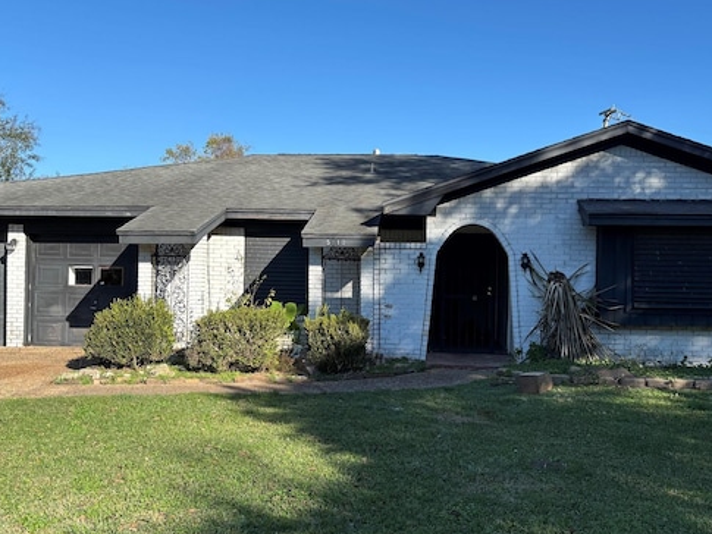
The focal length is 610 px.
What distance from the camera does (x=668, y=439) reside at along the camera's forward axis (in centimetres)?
595

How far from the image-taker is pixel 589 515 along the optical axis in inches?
160

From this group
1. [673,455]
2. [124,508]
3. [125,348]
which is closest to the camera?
[124,508]

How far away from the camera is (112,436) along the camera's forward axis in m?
6.15

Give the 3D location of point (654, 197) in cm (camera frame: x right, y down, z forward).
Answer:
(534, -125, 1073)

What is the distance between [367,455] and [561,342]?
237 inches

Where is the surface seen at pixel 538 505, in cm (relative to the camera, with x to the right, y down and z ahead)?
(130, 170, 425)

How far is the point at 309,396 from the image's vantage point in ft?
27.1

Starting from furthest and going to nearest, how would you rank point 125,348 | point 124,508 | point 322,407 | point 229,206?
point 229,206, point 125,348, point 322,407, point 124,508

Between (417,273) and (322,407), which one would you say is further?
(417,273)

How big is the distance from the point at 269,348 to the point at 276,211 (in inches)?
124

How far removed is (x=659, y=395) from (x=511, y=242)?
397cm

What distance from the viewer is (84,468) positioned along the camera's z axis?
5124 mm

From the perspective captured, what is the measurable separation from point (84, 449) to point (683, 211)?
385 inches

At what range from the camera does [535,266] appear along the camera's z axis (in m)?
10.9

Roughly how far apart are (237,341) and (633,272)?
6958 millimetres

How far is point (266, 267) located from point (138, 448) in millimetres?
7048

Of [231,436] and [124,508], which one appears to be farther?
[231,436]

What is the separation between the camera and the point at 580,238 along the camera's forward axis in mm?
10855

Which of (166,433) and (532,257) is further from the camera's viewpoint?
(532,257)

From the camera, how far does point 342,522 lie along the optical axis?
3980 mm

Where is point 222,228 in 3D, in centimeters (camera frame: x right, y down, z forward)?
(-274, -80, 1259)

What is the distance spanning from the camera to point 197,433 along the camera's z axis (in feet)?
20.5
